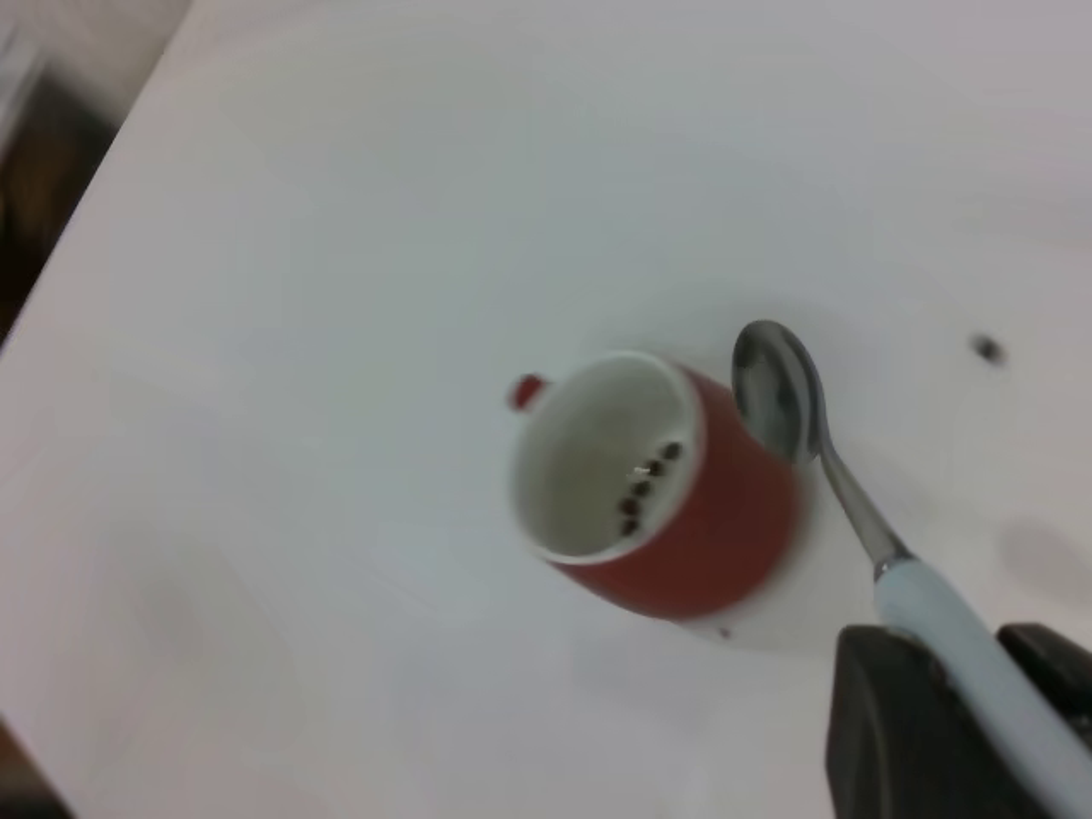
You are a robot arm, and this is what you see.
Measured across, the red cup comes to 11 cm.
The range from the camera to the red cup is 40 cm.
